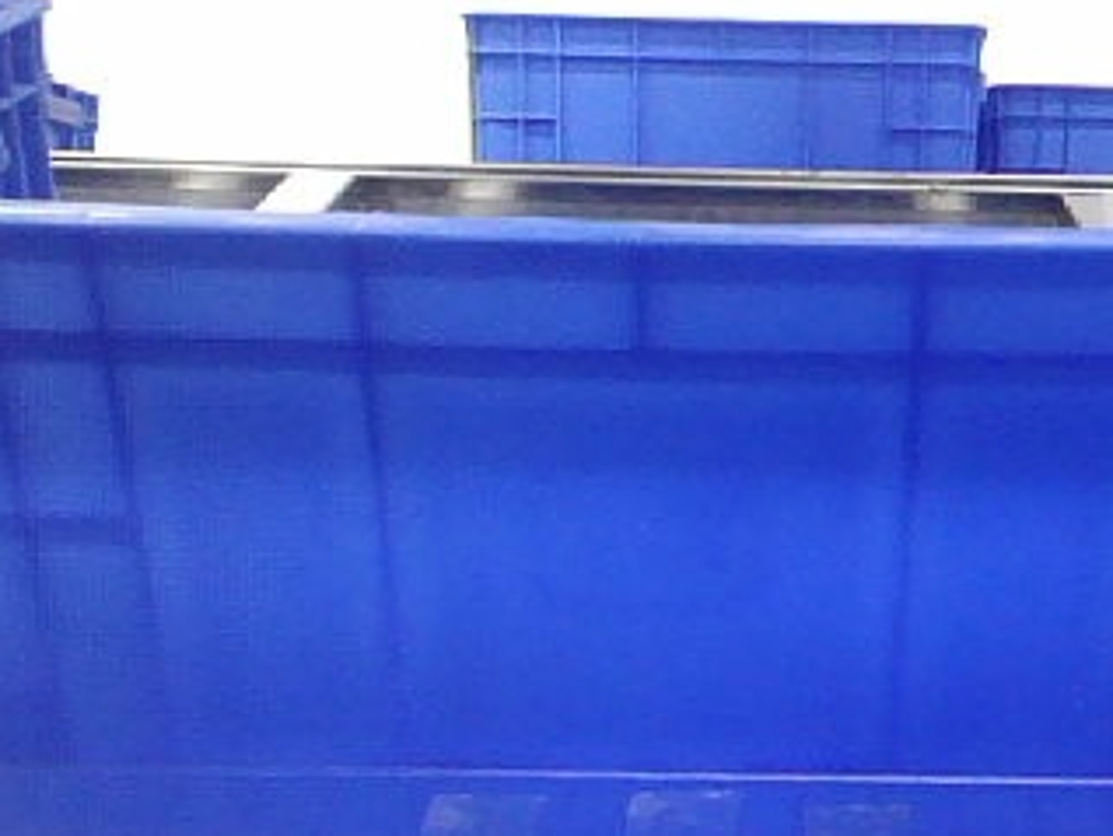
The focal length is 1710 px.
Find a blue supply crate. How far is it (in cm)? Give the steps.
Location: (565, 89)
Endpoints: (472, 87), (980, 99)
Size in the image = √((980 − 472)² + (99 − 87)²) = 508 px
True size ≈ 36.3 cm
Depth = focal length × true size / size in the image = 1710 × 36.3 / 508 = 122.2 cm
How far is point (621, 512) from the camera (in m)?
0.44
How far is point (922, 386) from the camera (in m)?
0.42
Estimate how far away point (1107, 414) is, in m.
0.43
